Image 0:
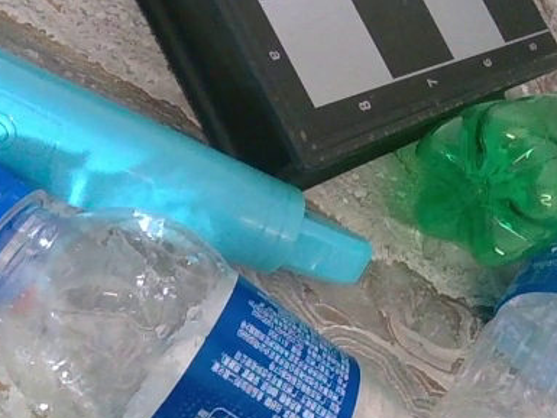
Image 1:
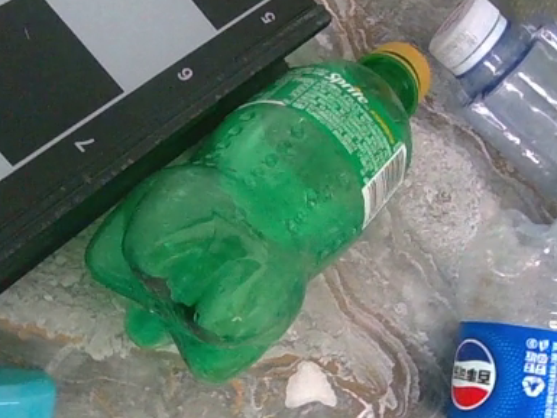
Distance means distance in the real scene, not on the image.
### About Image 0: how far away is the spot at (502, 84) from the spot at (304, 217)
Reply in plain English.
Roughly 0.117 meters in a straight line.

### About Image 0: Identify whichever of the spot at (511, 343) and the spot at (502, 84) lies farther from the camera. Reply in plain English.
My answer is the spot at (502, 84).

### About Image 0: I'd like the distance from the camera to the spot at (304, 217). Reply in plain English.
That's 0.188 meters.

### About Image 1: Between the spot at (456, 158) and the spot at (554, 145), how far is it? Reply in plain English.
Estimated: 0.044 meters.

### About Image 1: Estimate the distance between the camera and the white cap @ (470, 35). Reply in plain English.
I'd estimate 0.242 meters.

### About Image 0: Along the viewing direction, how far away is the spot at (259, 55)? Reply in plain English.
0.184 meters, roughly.

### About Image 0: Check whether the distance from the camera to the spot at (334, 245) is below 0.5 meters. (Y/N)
Y

